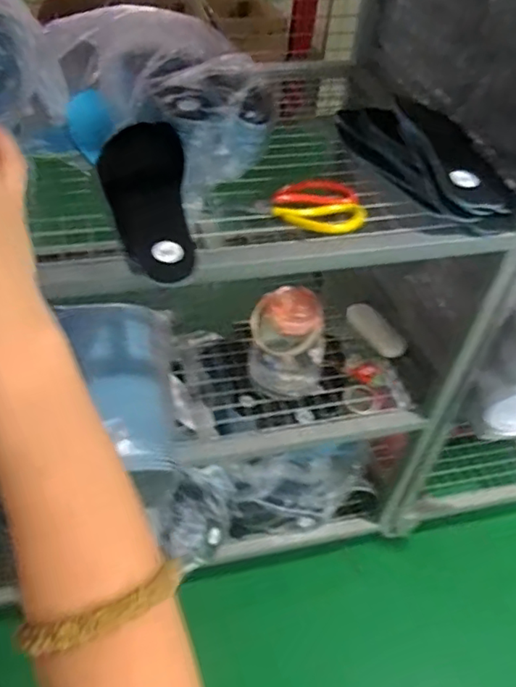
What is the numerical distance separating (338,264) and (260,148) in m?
0.204

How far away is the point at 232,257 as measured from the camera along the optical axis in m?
0.620

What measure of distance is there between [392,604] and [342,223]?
3.253ft

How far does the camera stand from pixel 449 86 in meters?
0.885

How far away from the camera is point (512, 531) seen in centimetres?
142.7

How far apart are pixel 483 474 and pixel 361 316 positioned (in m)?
0.501

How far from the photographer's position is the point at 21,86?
0.717 meters

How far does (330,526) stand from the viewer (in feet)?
3.960

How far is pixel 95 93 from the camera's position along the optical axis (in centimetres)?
81.6

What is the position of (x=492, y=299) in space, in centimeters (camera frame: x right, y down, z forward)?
(30.8, -6.1, 78.0)

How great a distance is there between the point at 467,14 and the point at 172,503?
2.941 feet

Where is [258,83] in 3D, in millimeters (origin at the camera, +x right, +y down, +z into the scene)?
(-1, -323, 692)

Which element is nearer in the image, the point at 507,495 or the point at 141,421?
the point at 141,421

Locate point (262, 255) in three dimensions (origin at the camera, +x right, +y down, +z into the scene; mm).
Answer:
(4, -98, 630)

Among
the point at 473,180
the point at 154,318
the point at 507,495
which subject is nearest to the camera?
the point at 473,180

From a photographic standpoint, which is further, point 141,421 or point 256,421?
point 256,421

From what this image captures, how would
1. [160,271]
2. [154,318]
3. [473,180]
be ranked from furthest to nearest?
[154,318] → [473,180] → [160,271]

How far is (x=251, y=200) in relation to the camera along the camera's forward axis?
69.5 cm

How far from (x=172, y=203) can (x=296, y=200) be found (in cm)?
15.8

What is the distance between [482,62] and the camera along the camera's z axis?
79.3 centimetres

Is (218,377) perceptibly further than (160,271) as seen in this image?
Yes

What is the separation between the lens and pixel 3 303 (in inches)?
10.06

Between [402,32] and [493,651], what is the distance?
4.113 feet
